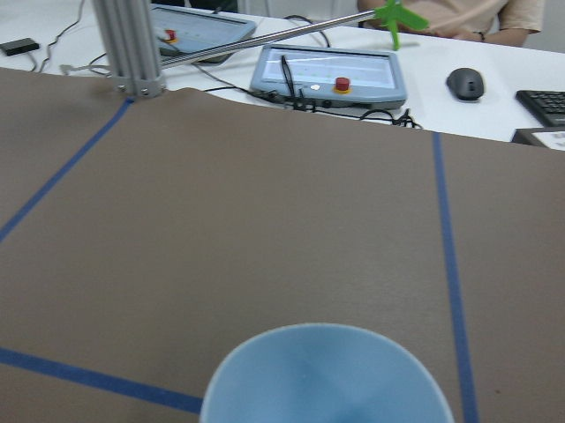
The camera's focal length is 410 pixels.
Q: How much distance separates the camera from the aluminium post seen at (128, 44) (cm)? Digits only. It may not be in the frame, in which case answer skip.
A: 51.0
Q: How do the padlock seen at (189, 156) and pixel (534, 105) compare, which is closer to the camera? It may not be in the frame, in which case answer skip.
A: skip
